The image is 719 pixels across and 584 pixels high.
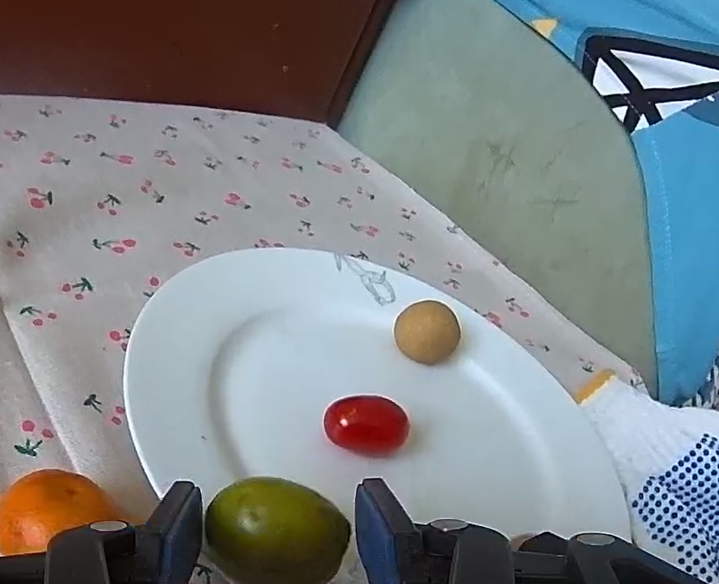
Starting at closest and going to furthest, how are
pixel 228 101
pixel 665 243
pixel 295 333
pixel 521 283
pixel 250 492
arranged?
pixel 250 492
pixel 295 333
pixel 665 243
pixel 521 283
pixel 228 101

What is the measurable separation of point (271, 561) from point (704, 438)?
9.43 inches

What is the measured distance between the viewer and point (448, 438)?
0.256 m

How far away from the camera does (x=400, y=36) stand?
1.555 ft

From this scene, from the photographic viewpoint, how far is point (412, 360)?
28.5 centimetres

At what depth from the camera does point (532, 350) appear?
13.36 inches

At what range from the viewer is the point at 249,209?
33.9 centimetres

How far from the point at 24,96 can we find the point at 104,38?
6.2 centimetres

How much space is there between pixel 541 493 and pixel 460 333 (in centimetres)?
8.8

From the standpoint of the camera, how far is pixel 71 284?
234mm

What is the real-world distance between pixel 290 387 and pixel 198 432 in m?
0.050

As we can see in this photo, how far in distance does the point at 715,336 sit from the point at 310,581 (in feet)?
0.922

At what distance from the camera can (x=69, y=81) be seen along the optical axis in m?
0.363

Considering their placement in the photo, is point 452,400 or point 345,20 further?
point 345,20

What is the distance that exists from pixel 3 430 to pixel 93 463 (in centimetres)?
2.9

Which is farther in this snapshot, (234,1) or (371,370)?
(234,1)

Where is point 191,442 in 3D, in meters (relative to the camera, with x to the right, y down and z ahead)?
(-0.049, 0.044, 0.190)

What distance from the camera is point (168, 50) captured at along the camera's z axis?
389 millimetres

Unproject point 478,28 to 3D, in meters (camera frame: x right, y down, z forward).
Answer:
(0.083, -0.176, 0.423)

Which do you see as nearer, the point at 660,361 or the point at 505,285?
the point at 660,361

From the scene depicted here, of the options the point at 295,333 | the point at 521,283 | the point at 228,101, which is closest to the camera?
the point at 295,333

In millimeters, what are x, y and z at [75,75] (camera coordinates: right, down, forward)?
(-166, -132, 362)

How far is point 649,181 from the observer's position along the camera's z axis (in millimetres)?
333
